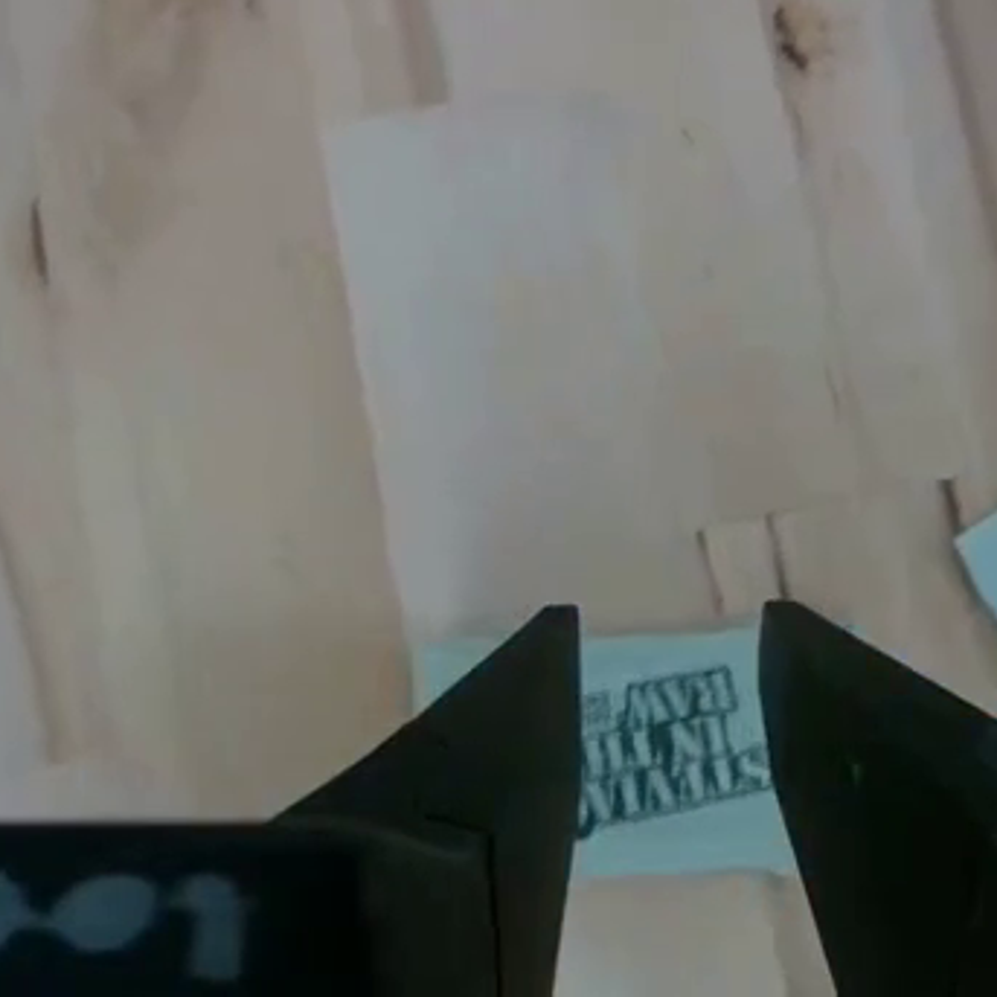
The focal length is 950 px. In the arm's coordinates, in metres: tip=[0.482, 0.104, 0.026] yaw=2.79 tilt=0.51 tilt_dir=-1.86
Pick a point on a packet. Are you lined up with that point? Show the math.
Packet: at (669, 757)
Where the gripper would land: (672, 645)
Gap right in the picture ≈ -0.001 m
Gap up in the picture ≈ -0.015 m
Picture right, in the arm's axes = (cos(yaw), sin(yaw)) = (cos(2.79), sin(2.79)) = (-0.939, 0.344)
Picture up, in the arm's axes = (-sin(yaw), cos(yaw)) = (-0.344, -0.939)
Move = gap right × picture right + gap up × picture up = -0.001 × (-0.939, 0.344) + (-0.015) × (-0.344, -0.939) = (0.006, 0.014) m
Target = tip + move = (0.482, 0.104) + (0.006, 0.014) = (0.488, 0.118) m
Length of the move = √(0.006² + 0.014²) = 0.015 m
Lined up (within 0.02 m)? 0.015 < 0.02, so yes
